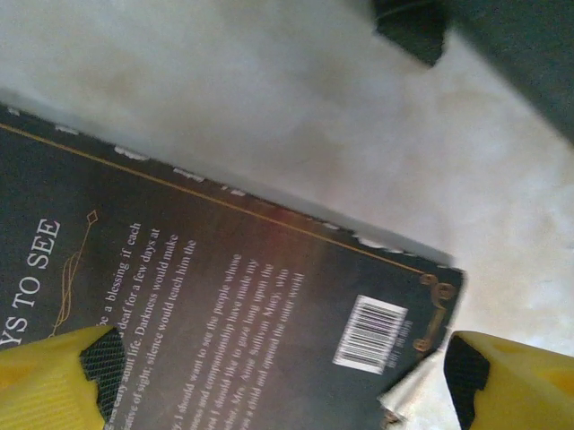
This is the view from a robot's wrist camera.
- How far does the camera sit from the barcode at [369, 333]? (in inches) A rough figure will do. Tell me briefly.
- Close to 6 inches.
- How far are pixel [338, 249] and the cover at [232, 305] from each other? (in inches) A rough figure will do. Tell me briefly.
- Around 2 inches.
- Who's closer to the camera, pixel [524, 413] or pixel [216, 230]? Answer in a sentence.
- Pixel [524, 413] is closer to the camera.
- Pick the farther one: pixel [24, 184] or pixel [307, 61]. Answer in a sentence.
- Pixel [307, 61], it's more distant.
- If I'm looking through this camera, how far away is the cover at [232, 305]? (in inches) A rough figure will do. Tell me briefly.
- Around 5 inches.
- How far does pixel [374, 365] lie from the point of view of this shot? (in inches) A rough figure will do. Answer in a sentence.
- It's about 6 inches away.
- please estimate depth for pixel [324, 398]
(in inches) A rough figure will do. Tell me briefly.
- 6 inches from the camera.
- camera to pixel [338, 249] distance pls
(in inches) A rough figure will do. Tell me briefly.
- 5 inches, roughly.
